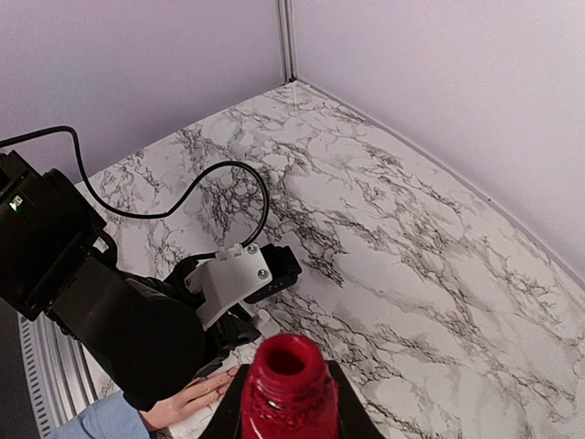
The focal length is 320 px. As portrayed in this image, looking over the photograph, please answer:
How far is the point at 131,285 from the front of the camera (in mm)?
130

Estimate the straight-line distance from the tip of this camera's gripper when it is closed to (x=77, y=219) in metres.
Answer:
0.161

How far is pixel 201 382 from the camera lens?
0.337 meters

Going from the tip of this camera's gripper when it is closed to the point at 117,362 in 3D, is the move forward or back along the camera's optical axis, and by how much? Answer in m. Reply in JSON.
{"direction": "forward", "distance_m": 0.028}

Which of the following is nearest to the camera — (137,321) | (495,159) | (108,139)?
(137,321)

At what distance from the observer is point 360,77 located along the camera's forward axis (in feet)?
2.207

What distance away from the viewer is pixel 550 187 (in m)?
0.392

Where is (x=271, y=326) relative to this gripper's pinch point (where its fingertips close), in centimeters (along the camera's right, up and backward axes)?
(-1.8, -9.3, -30.5)

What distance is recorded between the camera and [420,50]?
500 mm

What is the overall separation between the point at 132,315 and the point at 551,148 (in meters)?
0.565

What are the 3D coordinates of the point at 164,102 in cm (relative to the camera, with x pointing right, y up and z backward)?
(-30.9, 29.2, -73.5)

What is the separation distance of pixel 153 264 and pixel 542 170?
0.662 meters

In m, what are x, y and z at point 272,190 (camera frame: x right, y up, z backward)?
(-0.021, 0.047, -0.562)

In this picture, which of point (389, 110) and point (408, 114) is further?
point (389, 110)

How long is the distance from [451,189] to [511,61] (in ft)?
0.842

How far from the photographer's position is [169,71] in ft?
2.270

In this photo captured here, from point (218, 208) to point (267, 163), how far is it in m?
0.138

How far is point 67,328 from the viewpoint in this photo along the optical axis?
4.94 inches

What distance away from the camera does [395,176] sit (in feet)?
1.834

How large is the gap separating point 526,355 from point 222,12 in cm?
92.9

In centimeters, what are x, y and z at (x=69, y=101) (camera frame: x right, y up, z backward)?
(-49.6, 26.4, -57.6)

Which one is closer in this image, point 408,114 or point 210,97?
point 408,114

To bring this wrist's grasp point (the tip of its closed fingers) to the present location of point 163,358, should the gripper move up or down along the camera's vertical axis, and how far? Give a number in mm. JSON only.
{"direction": "down", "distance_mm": 20}

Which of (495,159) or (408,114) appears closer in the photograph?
(495,159)

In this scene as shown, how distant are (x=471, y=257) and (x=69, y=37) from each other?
88.0 centimetres

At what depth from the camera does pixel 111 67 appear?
595mm

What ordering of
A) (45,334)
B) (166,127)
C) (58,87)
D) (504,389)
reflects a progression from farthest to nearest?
(166,127), (58,87), (45,334), (504,389)
